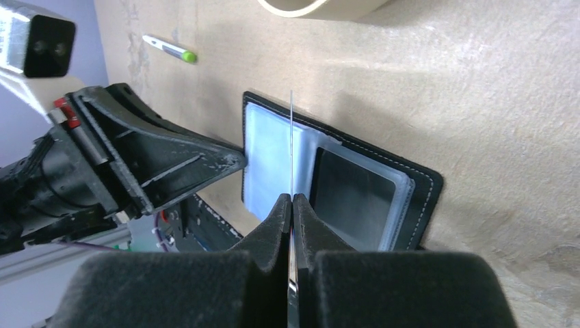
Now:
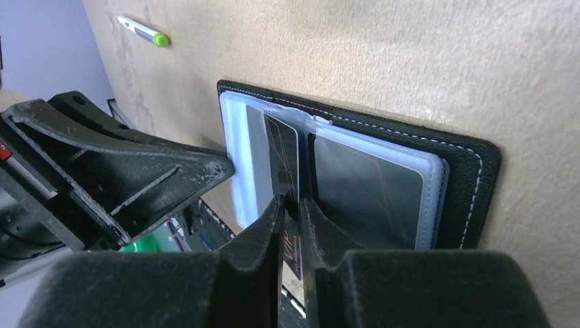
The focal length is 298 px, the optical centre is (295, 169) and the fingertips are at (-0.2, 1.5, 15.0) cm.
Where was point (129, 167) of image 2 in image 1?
[161, 150]
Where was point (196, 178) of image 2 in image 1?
[214, 166]
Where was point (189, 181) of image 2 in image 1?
[208, 168]
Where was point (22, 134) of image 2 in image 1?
[86, 112]
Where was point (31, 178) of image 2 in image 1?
[90, 146]
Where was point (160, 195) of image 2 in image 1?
[181, 176]
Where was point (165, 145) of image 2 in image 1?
[193, 136]
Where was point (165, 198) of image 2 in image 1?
[185, 180]
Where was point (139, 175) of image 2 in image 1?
[168, 157]
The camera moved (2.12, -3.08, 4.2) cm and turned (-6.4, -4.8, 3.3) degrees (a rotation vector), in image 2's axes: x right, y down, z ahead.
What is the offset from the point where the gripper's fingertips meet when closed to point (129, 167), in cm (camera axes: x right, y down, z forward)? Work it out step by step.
Same point in image 1: (161, 150)
Lens distortion: small
Corrected for the turn = (161, 150) rotated by (6.4, 4.8, -3.3) degrees = (187, 124)
Shift in x = 187 - 129 = 58 px
Pixels from centre = 187 - 295 = -108 px
Depth = (focal length * move right - pixels from centre * move ahead) / shift = (298 * 2.12 - (-108) * 4.2) / 58 = (631.76 - (-453.6)) / 58 = 1085.36 / 58 = 18.7 cm
Right of the camera = (x - centre x) * depth / focal length = (129 - 295) * 18.7 / 298 = -10.4 cm
Down from the camera = (y - centre y) * depth / focal length = (167 - 169) * 18.7 / 298 = -0.1 cm
From the fingertips = (right, down, depth) - fingertips = (-10.4, -0.1, 18.7) - (-0.2, 1.5, 15.0) = (-10.2, -1.6, 3.7) cm
Is that point where the fingertips would close? no
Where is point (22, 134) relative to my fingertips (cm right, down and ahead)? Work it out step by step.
Same point in image 1: (86, 112)
Lens distortion: small
Corrected for the turn = (86, 112) rotated by (6.4, 4.8, -3.3) degrees = (113, 92)
Shift in x = 113 - 22 = 91 px
Pixels from centre = 113 - 295 = -182 px
Depth = (focal length * move right - pixels from centre * move ahead) / shift = (298 * 2.12 - (-182) * 4.2) / 91 = (631.76 - (-764.4)) / 91 = 1396.16 / 91 = 15.3 cm
Right of the camera ~ -14.2 cm
Down from the camera ~ -1.8 cm
From the fingertips = (right, down, depth) - fingertips = (-14.2, -1.8, 15.3) - (-0.2, 1.5, 15.0) = (-14.0, -3.3, 0.3) cm
Is that point where the fingertips would close? no
